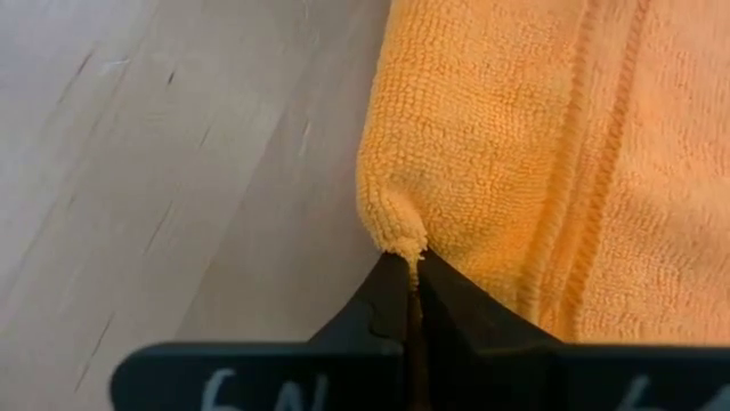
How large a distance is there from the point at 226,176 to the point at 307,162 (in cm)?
2.1

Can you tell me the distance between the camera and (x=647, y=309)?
10.6 cm

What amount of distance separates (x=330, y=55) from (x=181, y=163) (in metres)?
0.049

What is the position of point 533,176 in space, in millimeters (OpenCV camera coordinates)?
(49, -9, 108)

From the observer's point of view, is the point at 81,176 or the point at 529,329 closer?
the point at 529,329

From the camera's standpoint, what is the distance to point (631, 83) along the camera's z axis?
110 millimetres

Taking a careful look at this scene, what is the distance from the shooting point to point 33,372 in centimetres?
9.2

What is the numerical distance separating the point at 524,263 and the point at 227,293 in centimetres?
8.1

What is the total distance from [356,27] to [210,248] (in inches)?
2.80

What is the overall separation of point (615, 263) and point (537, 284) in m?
0.025

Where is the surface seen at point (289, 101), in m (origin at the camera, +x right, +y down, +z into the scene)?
(-0.020, -0.028, 0.099)

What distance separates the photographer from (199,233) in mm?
96

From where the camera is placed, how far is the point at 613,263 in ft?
0.347

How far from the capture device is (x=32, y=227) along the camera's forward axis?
9.2 centimetres

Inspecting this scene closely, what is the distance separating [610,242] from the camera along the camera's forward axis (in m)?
0.106

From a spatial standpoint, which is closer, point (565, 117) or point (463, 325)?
point (463, 325)

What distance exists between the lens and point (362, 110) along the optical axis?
0.101 metres

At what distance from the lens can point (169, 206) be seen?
0.313 feet

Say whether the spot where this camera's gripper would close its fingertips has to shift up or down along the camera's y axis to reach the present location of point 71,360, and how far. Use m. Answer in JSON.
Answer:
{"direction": "down", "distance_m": 0.020}

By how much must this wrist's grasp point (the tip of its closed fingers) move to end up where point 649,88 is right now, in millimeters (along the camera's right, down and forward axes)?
(75, -54, 1)

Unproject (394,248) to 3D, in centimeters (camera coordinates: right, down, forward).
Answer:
(0.7, 1.1, 9.6)

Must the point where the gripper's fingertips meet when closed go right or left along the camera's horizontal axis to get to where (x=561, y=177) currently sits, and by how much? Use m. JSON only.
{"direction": "right", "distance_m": 0.047}

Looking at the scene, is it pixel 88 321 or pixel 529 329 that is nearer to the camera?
pixel 529 329

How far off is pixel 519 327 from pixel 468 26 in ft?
0.276

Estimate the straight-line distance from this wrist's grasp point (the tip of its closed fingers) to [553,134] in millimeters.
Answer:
61
